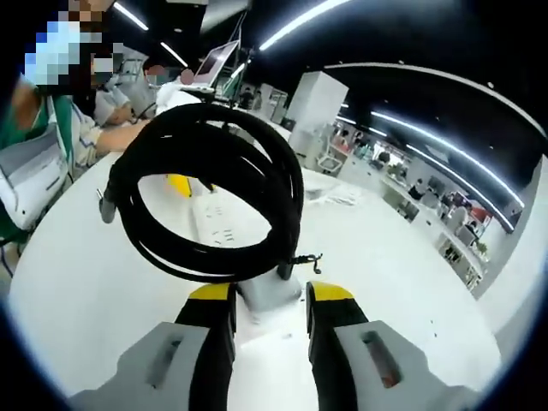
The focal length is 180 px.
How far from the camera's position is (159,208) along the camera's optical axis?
22.8 cm

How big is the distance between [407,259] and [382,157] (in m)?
4.13

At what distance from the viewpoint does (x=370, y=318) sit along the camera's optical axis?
0.607ft

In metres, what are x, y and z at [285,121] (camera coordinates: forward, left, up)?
(4.278, -0.348, 2.150)

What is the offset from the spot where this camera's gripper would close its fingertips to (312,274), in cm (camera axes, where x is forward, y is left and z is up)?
(10.1, -4.3, -3.8)

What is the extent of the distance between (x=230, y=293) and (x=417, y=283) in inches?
17.05

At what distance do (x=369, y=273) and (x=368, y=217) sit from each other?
0.30 metres

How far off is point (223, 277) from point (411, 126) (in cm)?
519.0

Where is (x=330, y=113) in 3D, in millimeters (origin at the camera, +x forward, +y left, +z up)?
(4012, -1493, 2331)

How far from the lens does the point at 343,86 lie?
12.172ft

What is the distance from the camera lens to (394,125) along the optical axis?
12.315 feet

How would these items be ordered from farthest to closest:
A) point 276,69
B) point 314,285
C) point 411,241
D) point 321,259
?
point 276,69
point 411,241
point 321,259
point 314,285

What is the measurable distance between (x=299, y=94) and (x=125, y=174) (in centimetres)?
506.3

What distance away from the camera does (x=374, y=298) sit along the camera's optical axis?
0.724ft

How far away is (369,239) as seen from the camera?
0.39 metres

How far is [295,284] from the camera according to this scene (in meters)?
0.11

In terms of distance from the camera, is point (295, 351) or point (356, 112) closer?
point (295, 351)

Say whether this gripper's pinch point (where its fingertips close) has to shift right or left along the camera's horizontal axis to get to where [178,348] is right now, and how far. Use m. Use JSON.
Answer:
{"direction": "left", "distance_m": 0.045}

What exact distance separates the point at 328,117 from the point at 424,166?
110.36 inches

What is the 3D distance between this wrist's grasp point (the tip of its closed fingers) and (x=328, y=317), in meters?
0.06

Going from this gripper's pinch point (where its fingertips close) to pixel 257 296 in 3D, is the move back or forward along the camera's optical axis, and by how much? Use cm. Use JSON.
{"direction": "back", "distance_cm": 3.5}

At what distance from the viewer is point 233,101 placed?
4.449 feet

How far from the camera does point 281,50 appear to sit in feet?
11.20

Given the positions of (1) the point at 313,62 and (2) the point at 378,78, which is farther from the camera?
(1) the point at 313,62

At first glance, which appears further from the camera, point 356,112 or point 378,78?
point 356,112

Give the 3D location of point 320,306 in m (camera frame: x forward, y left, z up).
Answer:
(0.081, -0.025, -0.053)

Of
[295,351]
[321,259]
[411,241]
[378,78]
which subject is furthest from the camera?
[378,78]
